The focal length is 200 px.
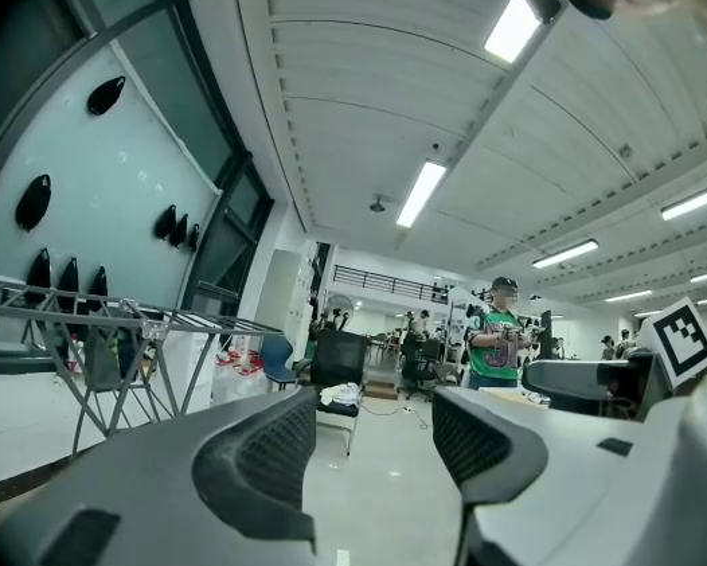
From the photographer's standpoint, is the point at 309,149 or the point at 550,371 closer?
the point at 550,371

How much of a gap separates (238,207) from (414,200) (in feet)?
6.859

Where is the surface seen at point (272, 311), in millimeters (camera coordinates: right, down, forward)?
(-1031, 351, 2501)

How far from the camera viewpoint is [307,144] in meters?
2.082

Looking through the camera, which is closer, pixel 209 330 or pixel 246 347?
pixel 209 330

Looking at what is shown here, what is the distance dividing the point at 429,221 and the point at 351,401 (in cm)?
270.6

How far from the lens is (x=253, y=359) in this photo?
72.95 inches

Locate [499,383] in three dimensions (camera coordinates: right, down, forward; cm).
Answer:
(116.7, 82.2, 129.8)

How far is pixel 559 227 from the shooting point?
200.3cm

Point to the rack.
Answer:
[89, 332]

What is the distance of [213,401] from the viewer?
1358 millimetres

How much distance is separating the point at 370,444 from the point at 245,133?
10.552 ft

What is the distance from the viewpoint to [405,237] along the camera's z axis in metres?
3.473

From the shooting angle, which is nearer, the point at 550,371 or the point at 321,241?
the point at 550,371

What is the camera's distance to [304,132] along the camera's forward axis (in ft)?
6.284

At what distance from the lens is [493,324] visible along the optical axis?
1423 millimetres

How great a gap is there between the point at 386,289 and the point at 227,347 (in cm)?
317.2

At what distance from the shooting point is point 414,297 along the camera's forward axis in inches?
168.66
